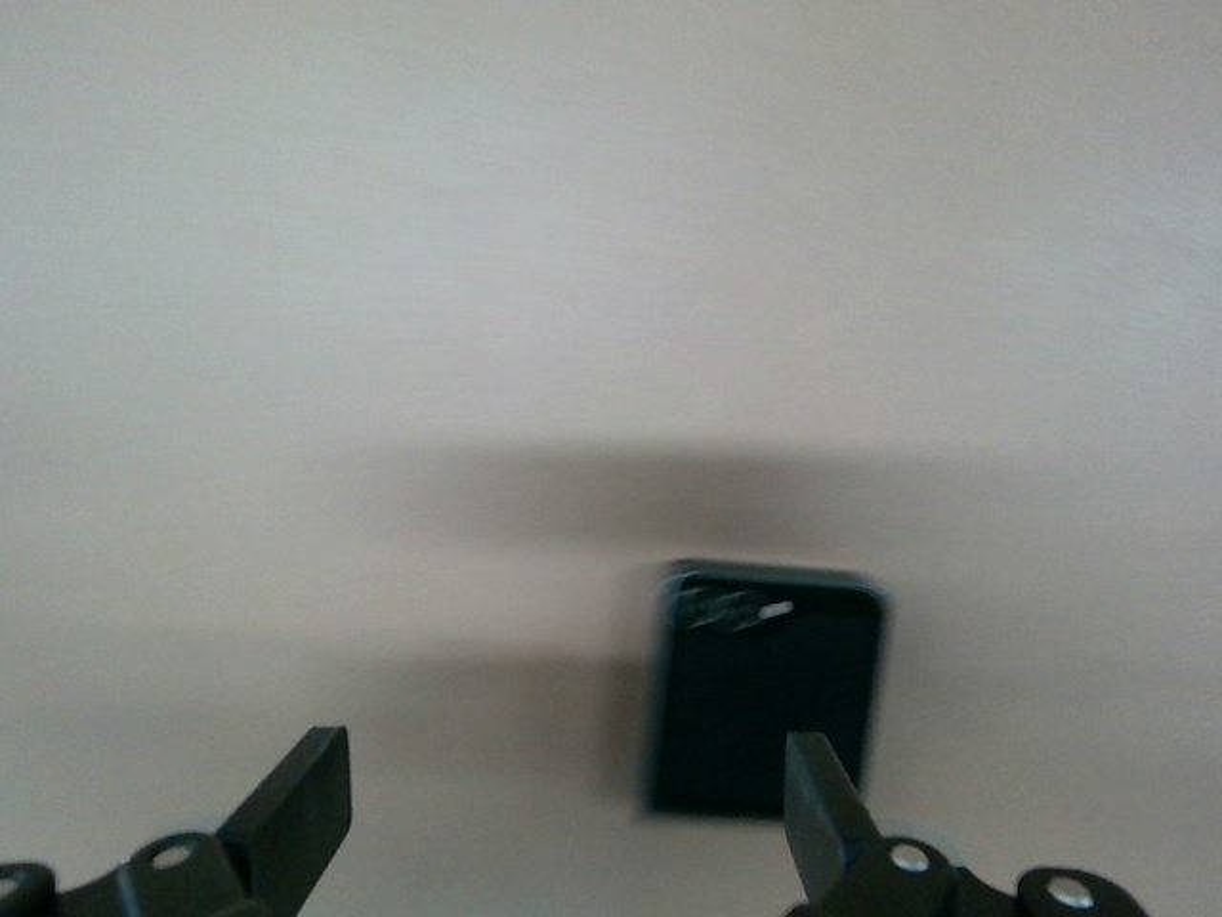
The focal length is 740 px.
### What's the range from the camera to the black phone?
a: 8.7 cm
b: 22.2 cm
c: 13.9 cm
b

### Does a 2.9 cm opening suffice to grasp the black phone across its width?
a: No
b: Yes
a

